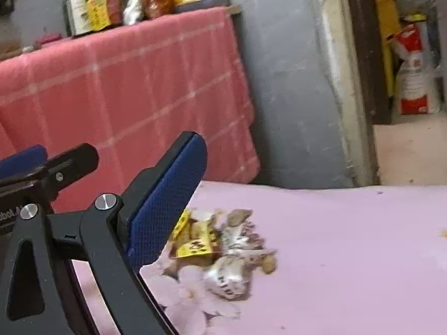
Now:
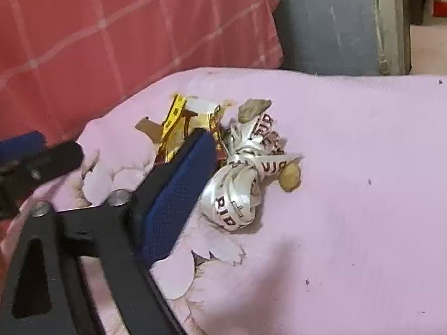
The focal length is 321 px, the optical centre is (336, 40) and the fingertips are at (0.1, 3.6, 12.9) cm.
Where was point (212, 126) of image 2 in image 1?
[209, 229]
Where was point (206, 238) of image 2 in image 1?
[213, 303]
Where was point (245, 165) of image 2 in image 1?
[236, 256]
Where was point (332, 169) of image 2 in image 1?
[300, 257]
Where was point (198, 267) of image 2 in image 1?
[209, 320]
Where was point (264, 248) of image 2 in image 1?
[253, 309]
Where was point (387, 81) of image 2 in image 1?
[341, 192]
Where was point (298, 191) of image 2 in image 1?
[275, 273]
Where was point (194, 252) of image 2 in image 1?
[205, 311]
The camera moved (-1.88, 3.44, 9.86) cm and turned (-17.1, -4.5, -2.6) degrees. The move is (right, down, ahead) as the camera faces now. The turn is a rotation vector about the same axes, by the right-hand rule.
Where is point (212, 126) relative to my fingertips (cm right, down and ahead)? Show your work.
Match in image 1: (209, 229)
Lens distortion: too large to triangulate
Depth by eye ≈ 23.3 cm
Right of the camera ≈ -9.8 cm
Down from the camera ≈ 6.7 cm
Offset = (right, down, depth) - fingertips = (-9.8, 6.7, 23.3) - (0.1, 3.6, 12.9) = (-9.9, 3.1, 10.4) cm
Between the fingers? no
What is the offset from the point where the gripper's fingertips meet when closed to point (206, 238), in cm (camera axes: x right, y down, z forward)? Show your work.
Match in image 1: (213, 303)
Lens distortion: too large to triangulate
Depth by eye ≈ 15.2 cm
Right of the camera ≈ -7.7 cm
Down from the camera ≈ 11.7 cm
Offset = (right, down, depth) - fingertips = (-7.7, 11.7, 15.2) - (0.1, 3.6, 12.9) = (-7.8, 8.1, 2.3) cm
Between the fingers? no
